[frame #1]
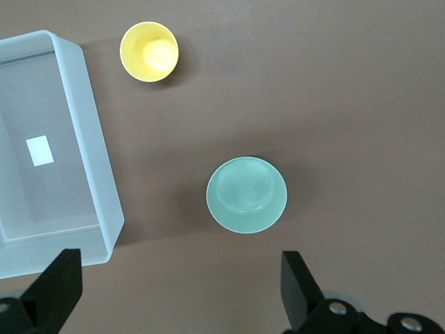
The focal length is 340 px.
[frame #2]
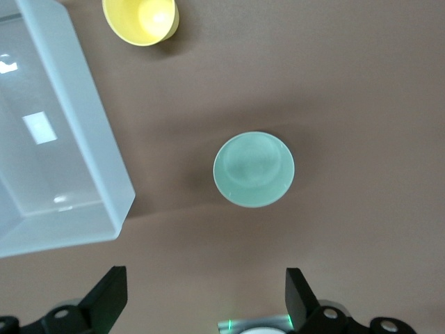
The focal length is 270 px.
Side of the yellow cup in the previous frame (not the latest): left.
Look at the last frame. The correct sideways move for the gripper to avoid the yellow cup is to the right.
